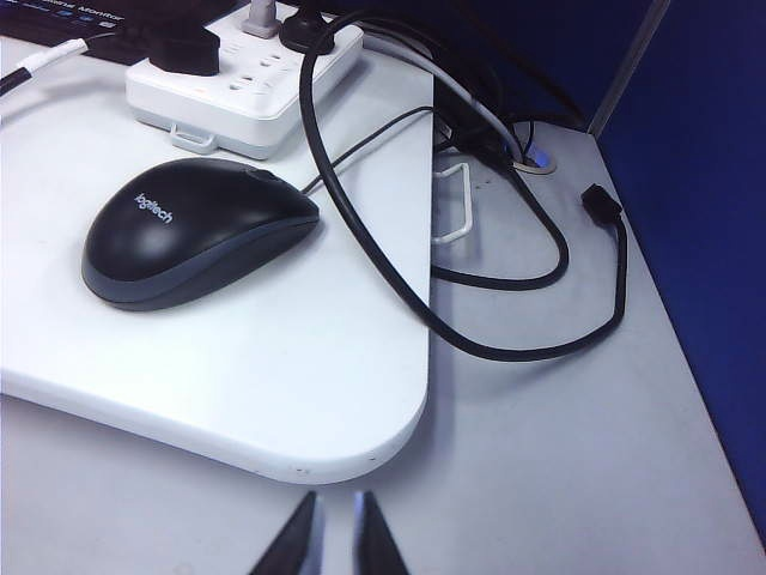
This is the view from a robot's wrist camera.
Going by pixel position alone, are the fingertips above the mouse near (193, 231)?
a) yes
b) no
b)
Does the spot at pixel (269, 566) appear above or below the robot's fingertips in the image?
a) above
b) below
b)
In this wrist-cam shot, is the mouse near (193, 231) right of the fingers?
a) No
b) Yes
a)
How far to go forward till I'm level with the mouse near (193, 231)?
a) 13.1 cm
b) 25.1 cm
a)
